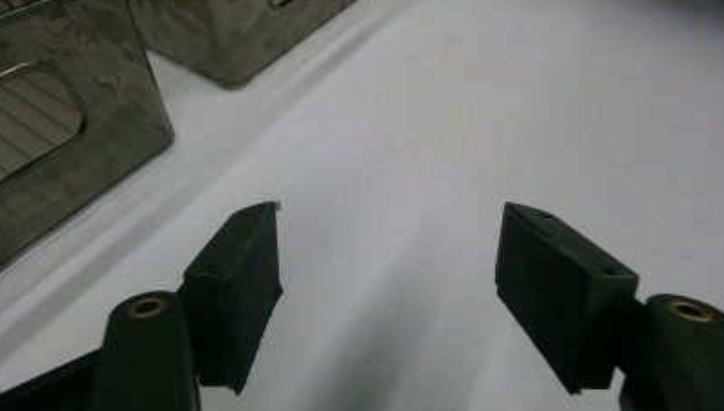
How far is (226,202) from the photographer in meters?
0.170

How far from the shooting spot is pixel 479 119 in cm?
22.0

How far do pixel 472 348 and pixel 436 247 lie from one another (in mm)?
43

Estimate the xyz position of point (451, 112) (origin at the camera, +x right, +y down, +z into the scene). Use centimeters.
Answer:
(5.0, -5.2, 22.1)

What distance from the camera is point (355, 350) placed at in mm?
140

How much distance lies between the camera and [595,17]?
302mm

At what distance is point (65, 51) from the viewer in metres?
0.124

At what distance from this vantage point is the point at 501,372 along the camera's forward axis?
141 millimetres

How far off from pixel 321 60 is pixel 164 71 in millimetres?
89

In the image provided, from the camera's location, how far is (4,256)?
140mm

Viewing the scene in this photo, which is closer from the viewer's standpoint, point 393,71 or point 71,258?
point 71,258

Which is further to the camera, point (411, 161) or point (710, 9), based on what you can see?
point (710, 9)

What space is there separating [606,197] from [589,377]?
0.494 feet

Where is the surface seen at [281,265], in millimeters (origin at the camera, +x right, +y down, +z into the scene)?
(-32, 24, 156)

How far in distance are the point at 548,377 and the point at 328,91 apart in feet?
0.566

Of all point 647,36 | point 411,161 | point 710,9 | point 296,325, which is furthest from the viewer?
point 710,9

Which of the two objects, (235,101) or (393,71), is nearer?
(235,101)

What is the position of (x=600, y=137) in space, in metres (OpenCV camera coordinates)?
(0.135, -0.038, 0.222)

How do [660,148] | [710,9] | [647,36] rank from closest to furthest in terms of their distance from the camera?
[660,148]
[647,36]
[710,9]

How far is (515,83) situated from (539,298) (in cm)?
19.5

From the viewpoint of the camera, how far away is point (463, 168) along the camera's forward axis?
0.647ft

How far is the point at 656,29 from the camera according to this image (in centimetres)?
30.0

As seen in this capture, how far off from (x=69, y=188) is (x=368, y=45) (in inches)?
7.18
